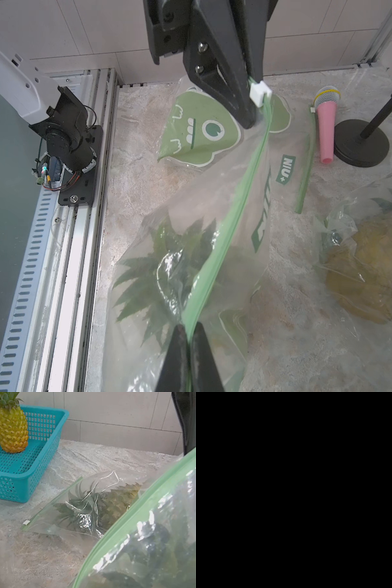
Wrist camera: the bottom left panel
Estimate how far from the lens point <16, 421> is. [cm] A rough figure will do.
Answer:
The depth is 63 cm.
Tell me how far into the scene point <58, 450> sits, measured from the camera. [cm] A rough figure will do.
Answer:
Roughly 73 cm.
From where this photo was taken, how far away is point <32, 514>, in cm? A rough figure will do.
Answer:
50 cm from the camera.
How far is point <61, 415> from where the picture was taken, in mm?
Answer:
About 693 mm.
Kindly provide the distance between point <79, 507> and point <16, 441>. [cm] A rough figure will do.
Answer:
~36 cm
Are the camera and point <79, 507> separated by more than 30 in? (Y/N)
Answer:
N.
